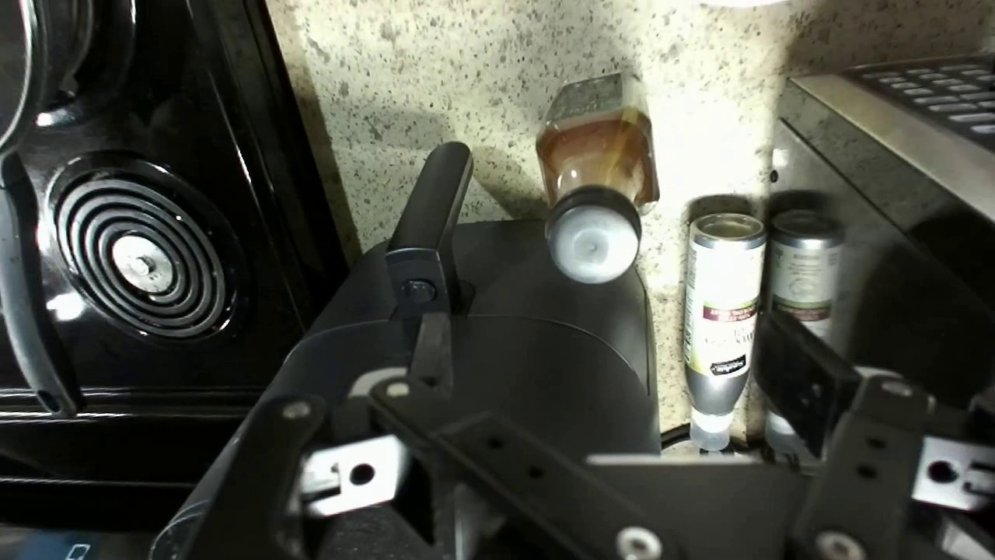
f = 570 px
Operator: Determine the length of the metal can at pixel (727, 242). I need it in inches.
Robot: I'd put the metal can at pixel (727, 242) at 5.2 inches.
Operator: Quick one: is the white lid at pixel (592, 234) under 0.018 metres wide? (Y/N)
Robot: N
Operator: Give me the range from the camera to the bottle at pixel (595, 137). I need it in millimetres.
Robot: Looks like 290 millimetres.
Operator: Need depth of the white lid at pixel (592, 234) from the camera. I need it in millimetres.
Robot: The depth is 240 millimetres.
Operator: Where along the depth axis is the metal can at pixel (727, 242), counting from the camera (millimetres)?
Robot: I'd say 402 millimetres.
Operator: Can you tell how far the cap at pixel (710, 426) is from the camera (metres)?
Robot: I'd say 0.501 metres.
